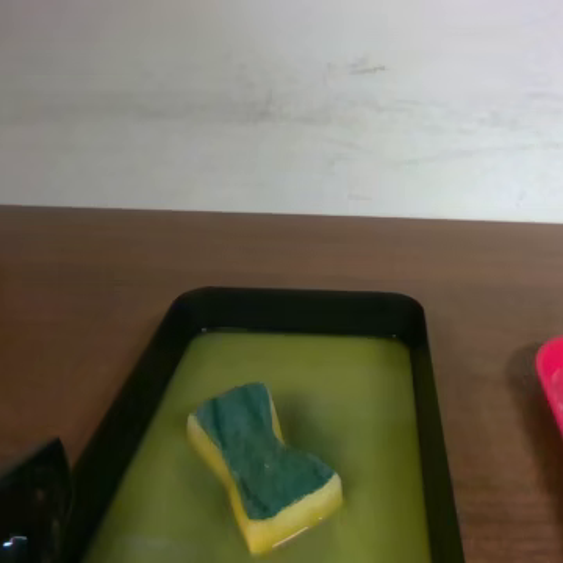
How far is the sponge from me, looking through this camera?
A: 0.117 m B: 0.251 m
B
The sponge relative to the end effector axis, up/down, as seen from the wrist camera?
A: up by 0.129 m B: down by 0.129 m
B
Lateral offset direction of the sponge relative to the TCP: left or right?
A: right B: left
B
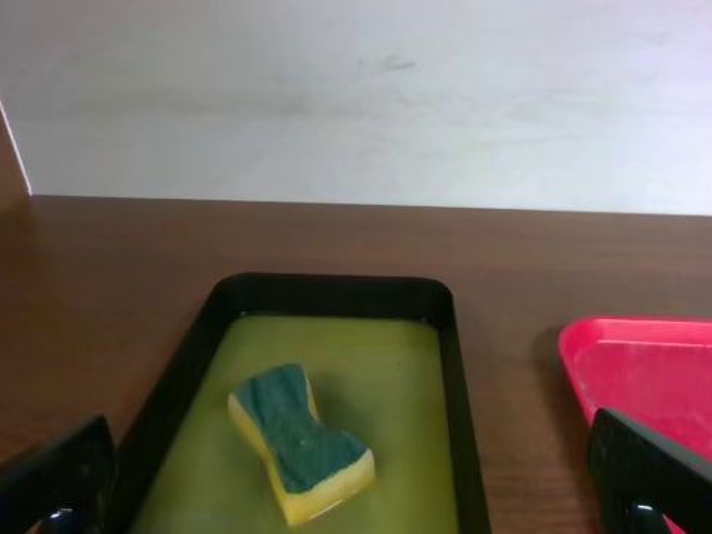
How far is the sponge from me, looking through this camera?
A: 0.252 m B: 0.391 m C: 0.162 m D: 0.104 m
A
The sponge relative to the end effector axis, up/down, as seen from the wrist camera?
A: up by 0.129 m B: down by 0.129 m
B
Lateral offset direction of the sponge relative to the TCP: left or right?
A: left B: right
A
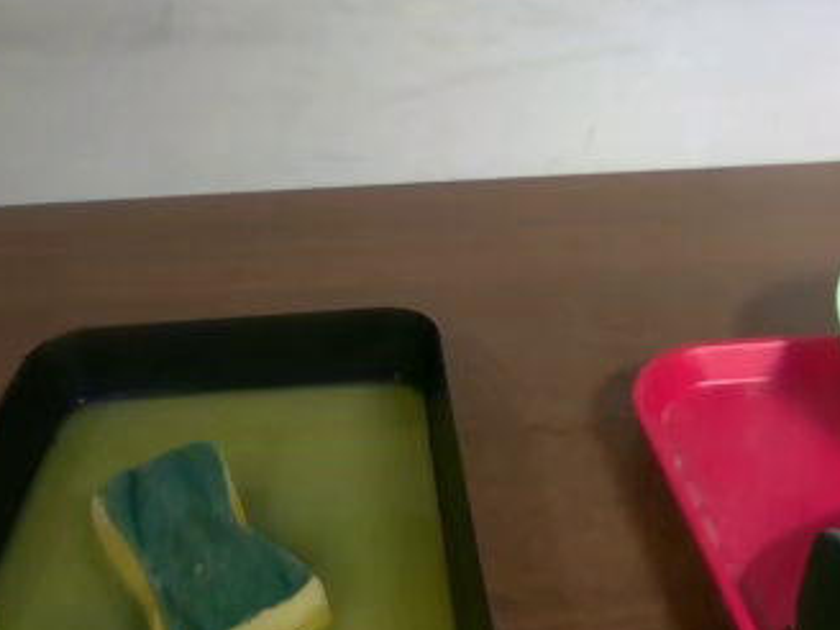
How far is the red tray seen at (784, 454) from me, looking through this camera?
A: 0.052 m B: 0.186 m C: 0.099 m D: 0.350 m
D
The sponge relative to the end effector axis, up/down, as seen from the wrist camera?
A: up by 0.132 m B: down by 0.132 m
B
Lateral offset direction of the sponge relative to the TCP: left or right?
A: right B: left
B
